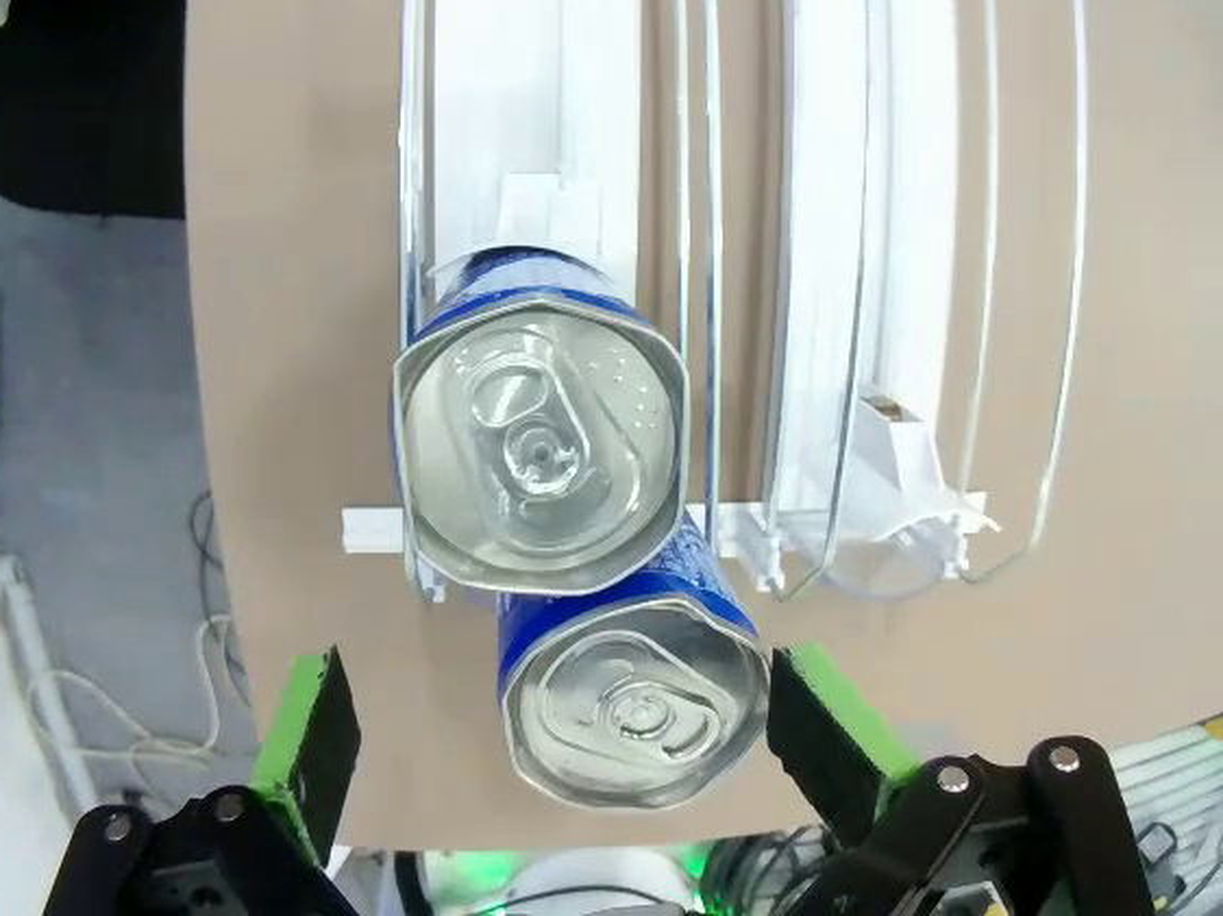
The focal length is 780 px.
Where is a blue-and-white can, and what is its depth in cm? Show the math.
Location: (636, 682)
Endpoints: (506, 734), (756, 631)
Size in pixels = √((756 − 506)² + (734 − 631)²) = 270 px
True size ≈ 5.1 cm
Depth = focal length × true size ÷ size in pixels = 780 × 5.1 ÷ 270 = 14.7 cm
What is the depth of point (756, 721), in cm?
14.2
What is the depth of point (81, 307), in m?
1.12
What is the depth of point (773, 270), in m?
0.26
